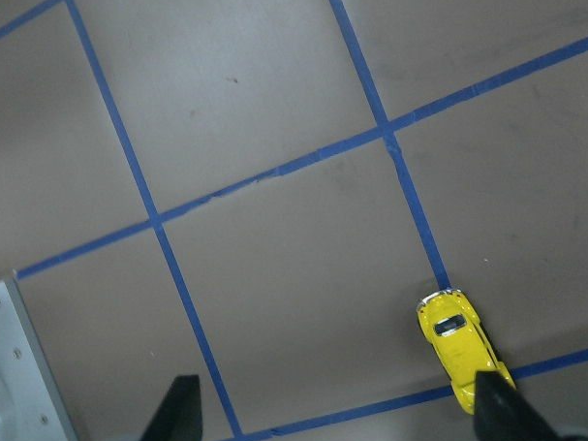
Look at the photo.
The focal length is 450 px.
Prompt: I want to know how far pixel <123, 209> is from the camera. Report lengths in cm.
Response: 45.9 cm

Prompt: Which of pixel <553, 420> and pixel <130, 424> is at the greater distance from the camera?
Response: Pixel <130, 424>

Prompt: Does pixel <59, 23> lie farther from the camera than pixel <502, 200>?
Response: Yes

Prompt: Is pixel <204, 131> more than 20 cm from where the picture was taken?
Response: Yes

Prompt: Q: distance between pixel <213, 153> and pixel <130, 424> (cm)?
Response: 30.3 cm

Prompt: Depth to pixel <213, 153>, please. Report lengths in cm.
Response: 43.0 cm

